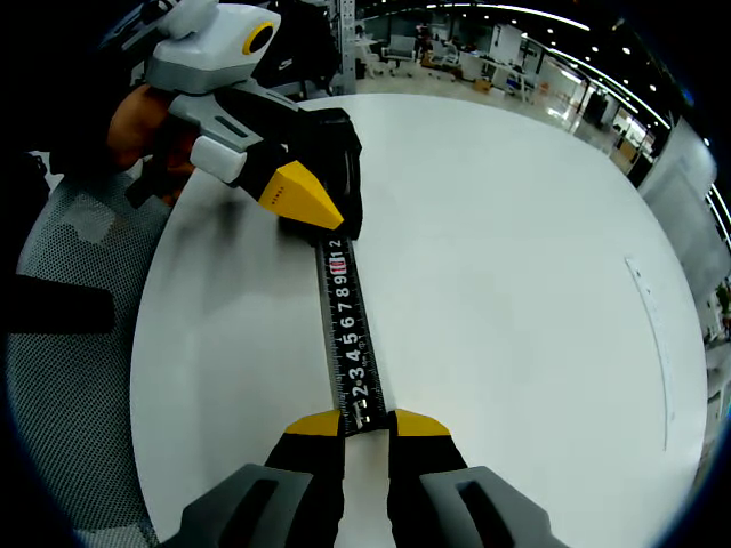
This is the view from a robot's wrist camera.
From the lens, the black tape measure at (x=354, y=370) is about 11.6 cm away.
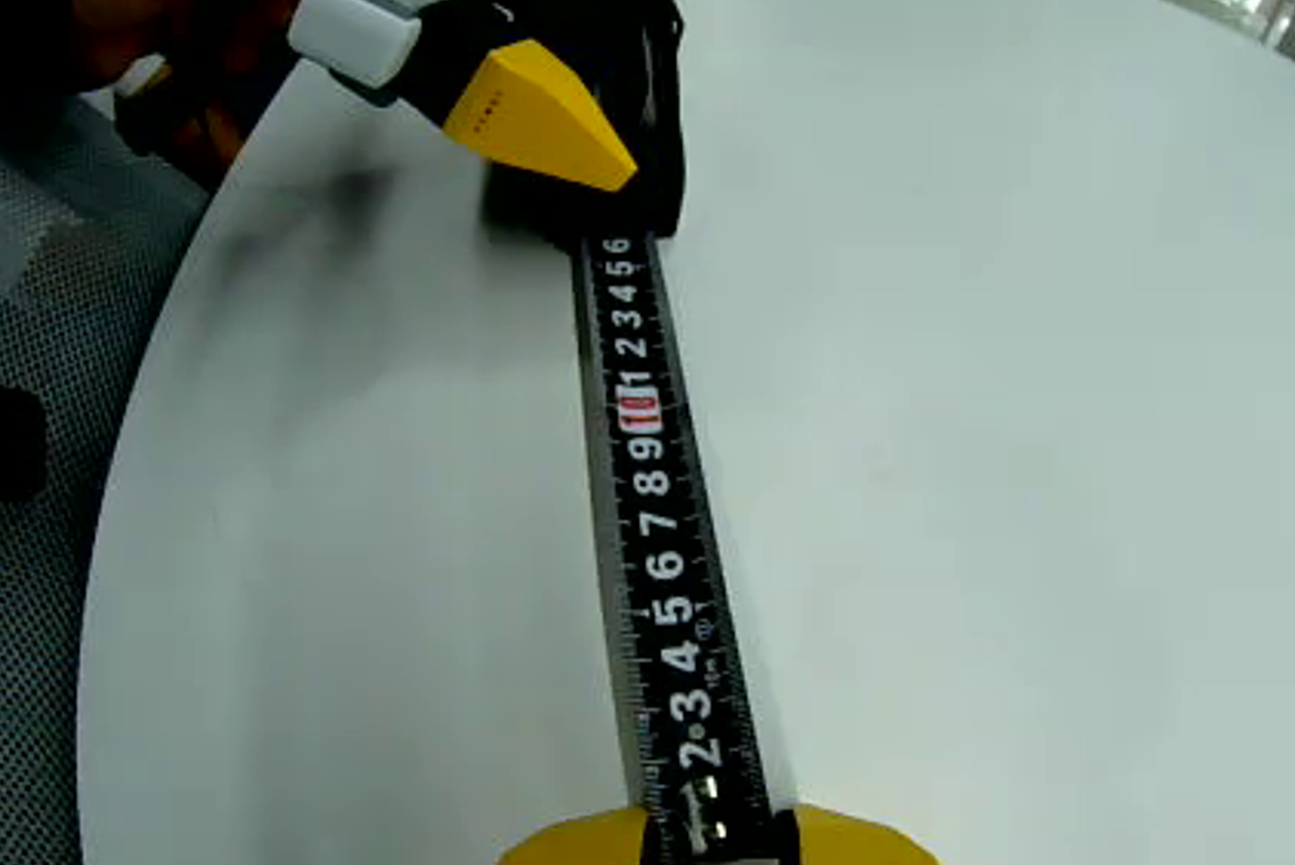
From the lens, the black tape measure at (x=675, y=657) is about 11.9 cm away.
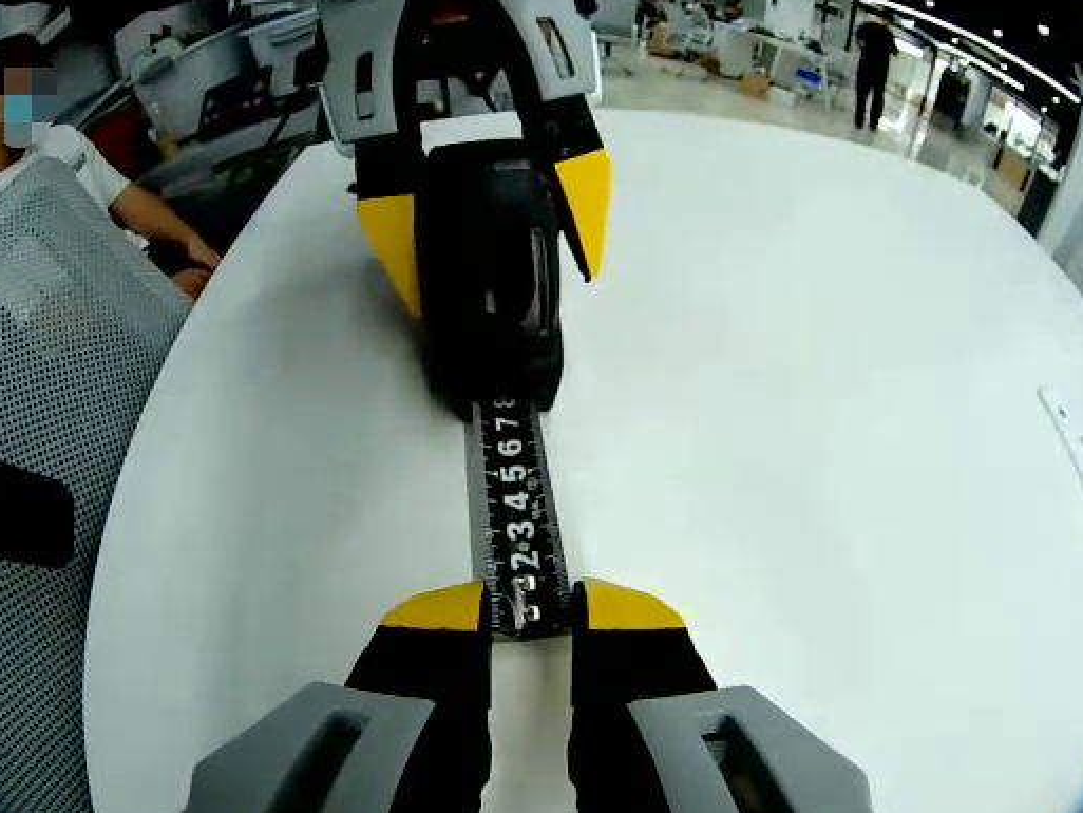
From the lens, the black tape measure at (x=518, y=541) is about 12.5 cm away.
